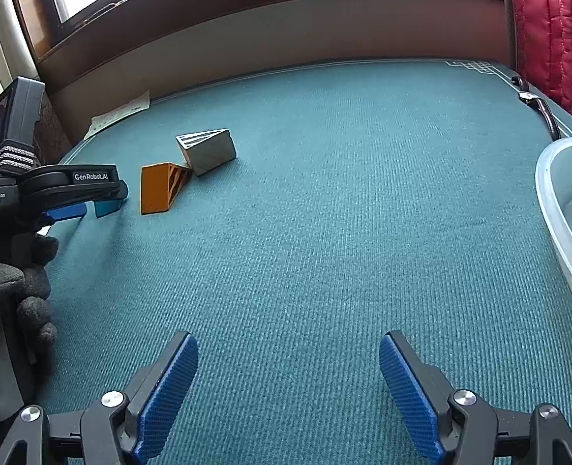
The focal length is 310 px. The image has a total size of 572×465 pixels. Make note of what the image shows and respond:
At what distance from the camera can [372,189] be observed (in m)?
0.209

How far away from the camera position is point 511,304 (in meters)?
0.125

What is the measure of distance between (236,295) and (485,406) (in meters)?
0.135

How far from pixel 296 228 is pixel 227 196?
0.235ft

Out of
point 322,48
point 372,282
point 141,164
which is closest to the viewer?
point 372,282

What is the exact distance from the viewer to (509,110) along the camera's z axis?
265 mm

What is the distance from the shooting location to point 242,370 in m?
0.136

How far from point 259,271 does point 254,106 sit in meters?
0.268

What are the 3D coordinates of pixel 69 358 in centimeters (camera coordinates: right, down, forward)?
(-14.2, 8.0, 15.7)

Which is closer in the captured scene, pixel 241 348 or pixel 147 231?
pixel 241 348

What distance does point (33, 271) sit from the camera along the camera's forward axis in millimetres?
156

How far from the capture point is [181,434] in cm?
11.6

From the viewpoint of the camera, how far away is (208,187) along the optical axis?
0.255m

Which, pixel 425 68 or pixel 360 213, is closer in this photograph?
pixel 360 213

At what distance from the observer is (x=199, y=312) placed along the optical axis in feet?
0.543

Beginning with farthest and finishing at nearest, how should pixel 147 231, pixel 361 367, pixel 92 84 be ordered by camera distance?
pixel 92 84
pixel 147 231
pixel 361 367

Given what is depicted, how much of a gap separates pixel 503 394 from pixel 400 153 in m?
0.191

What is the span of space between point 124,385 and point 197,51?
57.9 cm

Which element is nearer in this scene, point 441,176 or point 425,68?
point 441,176

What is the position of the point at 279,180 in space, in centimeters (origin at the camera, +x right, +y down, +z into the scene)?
(-0.5, -4.0, 23.9)

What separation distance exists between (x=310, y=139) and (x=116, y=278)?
0.659ft

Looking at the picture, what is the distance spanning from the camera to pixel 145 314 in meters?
0.172

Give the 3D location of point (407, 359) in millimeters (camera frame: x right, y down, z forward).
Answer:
(39, 40, 89)
